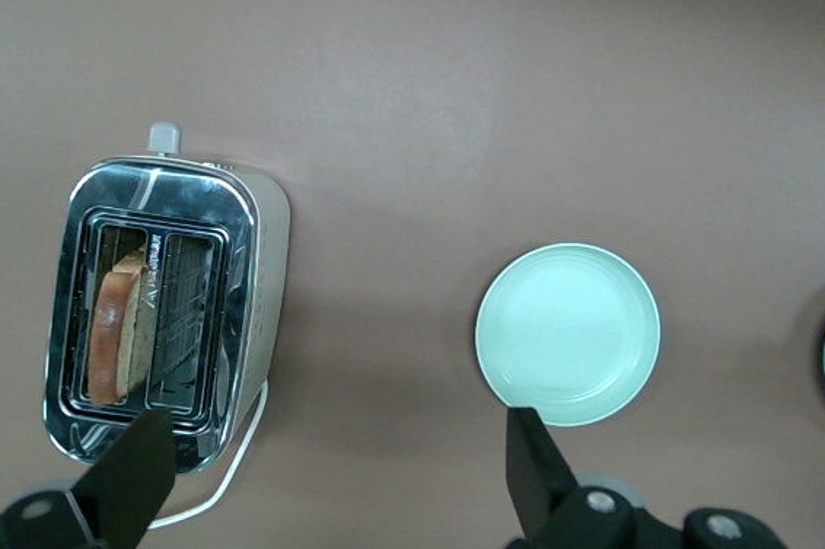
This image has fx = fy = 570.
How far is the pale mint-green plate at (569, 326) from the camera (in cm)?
62.1
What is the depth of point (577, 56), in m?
0.612
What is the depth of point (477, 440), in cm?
62.8
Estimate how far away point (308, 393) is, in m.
0.626
